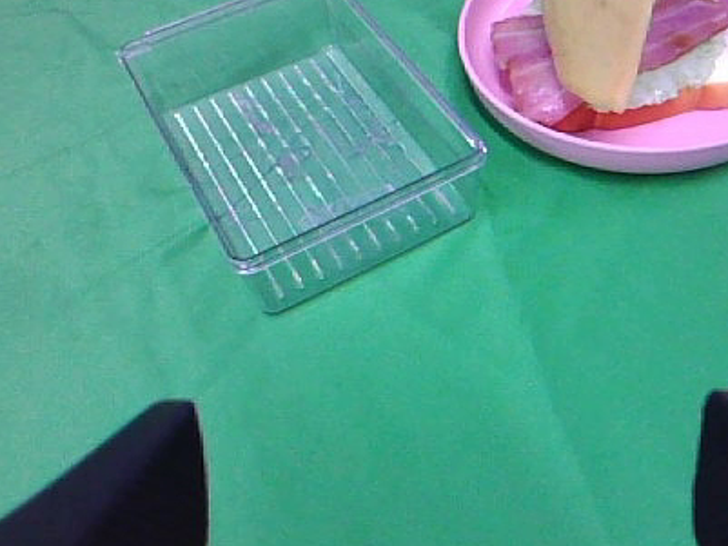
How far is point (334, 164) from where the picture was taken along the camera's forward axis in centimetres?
50.3

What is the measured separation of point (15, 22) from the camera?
628mm

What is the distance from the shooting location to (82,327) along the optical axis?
457mm

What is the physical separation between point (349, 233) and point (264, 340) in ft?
0.214

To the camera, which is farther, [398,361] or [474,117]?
[474,117]

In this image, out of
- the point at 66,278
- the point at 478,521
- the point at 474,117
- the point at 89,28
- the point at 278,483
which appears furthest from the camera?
the point at 89,28

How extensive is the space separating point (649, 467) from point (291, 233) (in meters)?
0.215

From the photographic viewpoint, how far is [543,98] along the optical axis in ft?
1.584

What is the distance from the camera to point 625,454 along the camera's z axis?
1.231 ft

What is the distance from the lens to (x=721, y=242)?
43.3cm

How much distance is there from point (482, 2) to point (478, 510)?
1.020ft

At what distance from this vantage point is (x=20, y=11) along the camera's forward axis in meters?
0.635

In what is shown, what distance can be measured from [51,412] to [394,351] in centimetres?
15.8

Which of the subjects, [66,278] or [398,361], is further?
[66,278]

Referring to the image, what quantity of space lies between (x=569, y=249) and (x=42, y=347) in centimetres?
26.1

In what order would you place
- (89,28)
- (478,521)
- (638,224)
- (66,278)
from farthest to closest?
(89,28)
(66,278)
(638,224)
(478,521)

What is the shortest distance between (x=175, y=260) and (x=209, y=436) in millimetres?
107

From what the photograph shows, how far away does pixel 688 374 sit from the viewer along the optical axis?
39.3 cm

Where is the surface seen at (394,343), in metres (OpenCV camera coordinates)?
(0.015, 0.033, 0.425)

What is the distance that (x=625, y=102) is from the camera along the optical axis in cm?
45.4

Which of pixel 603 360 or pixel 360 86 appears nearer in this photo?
pixel 603 360

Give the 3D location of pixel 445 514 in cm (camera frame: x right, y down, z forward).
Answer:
(3.4, 9.8, 37.2)

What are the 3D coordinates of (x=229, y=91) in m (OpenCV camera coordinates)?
(-0.082, -0.111, 0.554)
